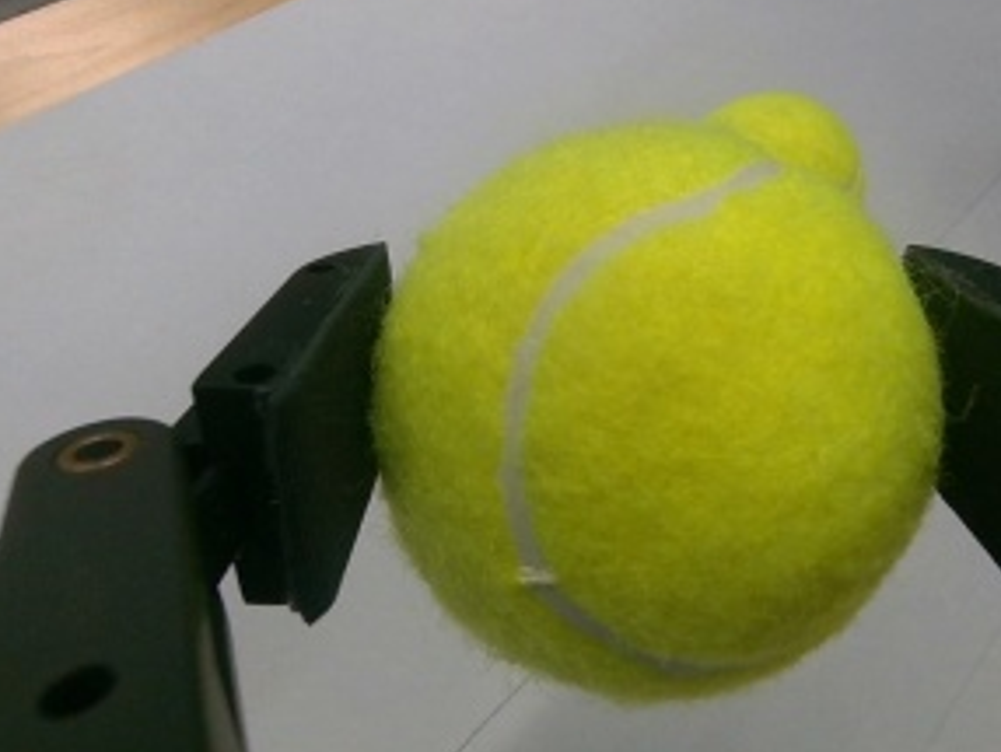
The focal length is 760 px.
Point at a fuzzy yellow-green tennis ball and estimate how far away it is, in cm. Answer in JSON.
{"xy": [659, 389], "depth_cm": 7.6}
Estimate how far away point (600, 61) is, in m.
0.36
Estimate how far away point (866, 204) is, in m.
0.32
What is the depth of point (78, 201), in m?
0.28
